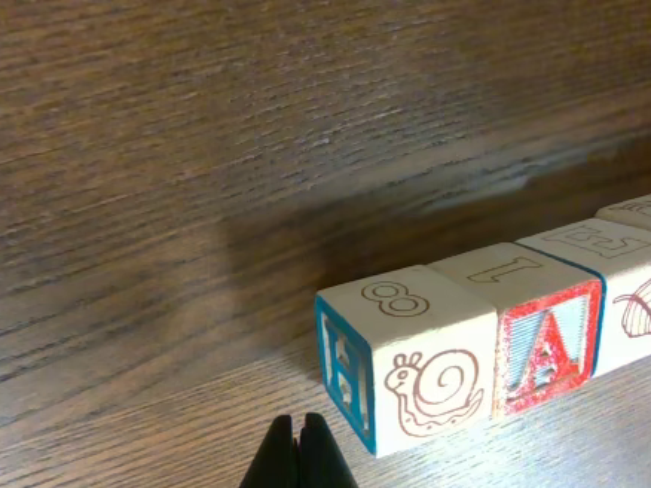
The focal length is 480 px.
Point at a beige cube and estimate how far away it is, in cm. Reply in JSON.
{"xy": [406, 326], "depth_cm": 9.9}
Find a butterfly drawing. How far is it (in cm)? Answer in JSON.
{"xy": [647, 313], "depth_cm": 12.0}
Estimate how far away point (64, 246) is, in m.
0.10
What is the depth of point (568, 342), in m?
0.11
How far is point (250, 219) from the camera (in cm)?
10.9
